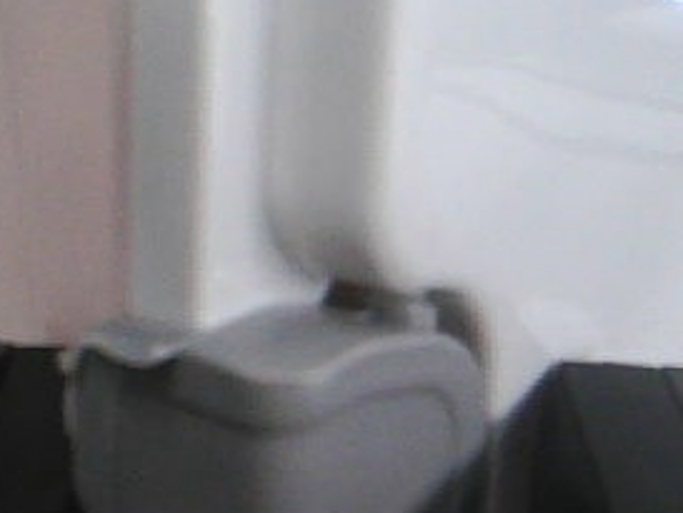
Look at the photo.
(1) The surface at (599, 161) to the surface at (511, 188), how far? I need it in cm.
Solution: About 1.7 cm, straight-line.
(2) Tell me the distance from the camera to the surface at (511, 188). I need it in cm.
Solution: The camera is 11.2 cm from the surface at (511, 188).
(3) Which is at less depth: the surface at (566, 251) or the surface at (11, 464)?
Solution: The surface at (11, 464) sits closer.
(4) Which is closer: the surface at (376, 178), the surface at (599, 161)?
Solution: It's the surface at (376, 178).
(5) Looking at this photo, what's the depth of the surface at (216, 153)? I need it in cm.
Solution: Looks like 9.4 cm.
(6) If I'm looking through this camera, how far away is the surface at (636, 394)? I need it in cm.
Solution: 10.7 cm or so.
